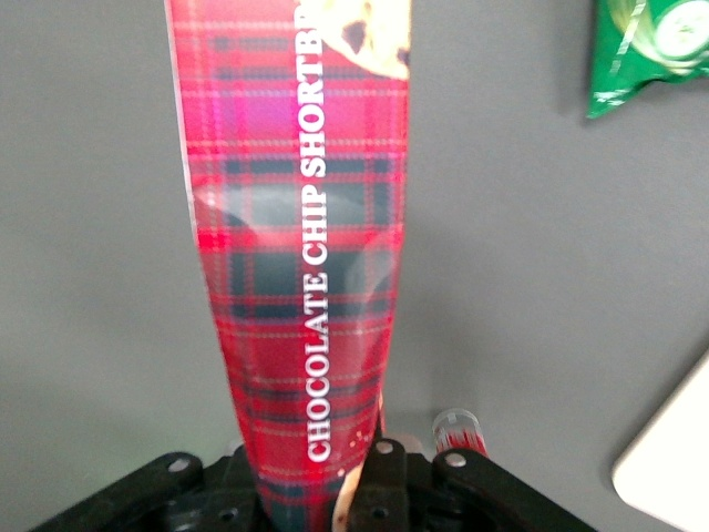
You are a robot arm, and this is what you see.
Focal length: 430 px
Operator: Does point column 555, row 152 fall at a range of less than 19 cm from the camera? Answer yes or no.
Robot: No
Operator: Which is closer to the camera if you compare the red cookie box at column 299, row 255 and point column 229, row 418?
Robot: It's the red cookie box at column 299, row 255.
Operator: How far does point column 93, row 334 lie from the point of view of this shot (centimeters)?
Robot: I'd estimate 45.8 cm.
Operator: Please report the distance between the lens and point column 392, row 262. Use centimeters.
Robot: Close to 8.7 cm.
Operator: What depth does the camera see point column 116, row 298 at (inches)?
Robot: Looks like 17.5 in.
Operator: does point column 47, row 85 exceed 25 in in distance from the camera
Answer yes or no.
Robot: No
